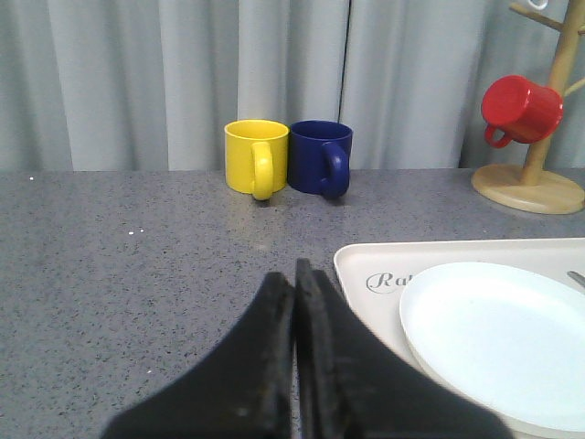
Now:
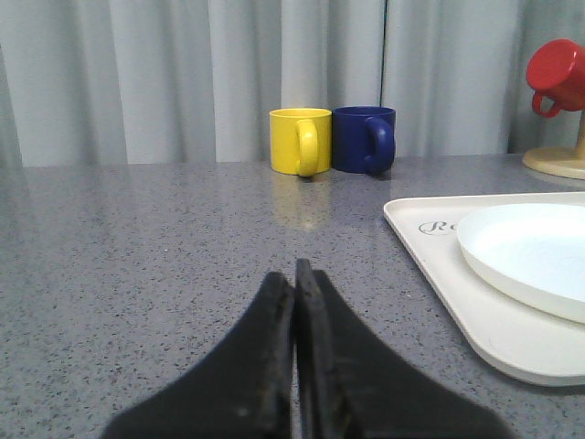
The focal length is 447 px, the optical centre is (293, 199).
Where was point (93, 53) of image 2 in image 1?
[30, 50]
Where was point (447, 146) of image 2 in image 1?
[402, 158]
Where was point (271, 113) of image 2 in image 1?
[227, 130]
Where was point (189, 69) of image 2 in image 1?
[138, 72]
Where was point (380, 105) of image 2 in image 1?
[338, 120]
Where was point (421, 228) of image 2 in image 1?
[368, 282]
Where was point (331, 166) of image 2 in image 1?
[287, 183]
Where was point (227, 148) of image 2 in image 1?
[180, 156]
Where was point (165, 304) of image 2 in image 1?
[111, 397]
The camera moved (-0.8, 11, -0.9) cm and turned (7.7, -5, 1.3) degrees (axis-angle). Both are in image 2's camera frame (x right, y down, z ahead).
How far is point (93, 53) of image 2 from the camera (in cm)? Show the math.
Same point in image 1: (30, 50)
Lens distortion: small
Without the rotation = (30, 50) rotated by (-7.7, 5, -1.3) degrees = (85, 124)
Shift in y = 124 - 53 = 71 px
Pixels from centre = 124 - 199 = -75 px
Depth = (focal length * move down - pixels from centre * move ahead) / shift = (447 * 11 - (-75) * (-0.9)) / 71 = (4917 - 67.5) / 71 = 4849.5 / 71 = 68.3 cm
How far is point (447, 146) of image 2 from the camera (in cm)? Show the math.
Same point in image 1: (402, 158)
Lens distortion: small
Without the rotation = (402, 158) rotated by (-7.7, 5, -1.3) degrees = (444, 215)
Shift in y = 215 - 146 = 69 px
Pixels from centre = 215 - 199 = 16 px
Depth = (focal length * move down - pixels from centre * move ahead) / shift = (447 * 11 - 16 * (-0.9)) / 69 = (4917 - (-14.4)) / 69 = 4931.4 / 69 = 71.5 cm
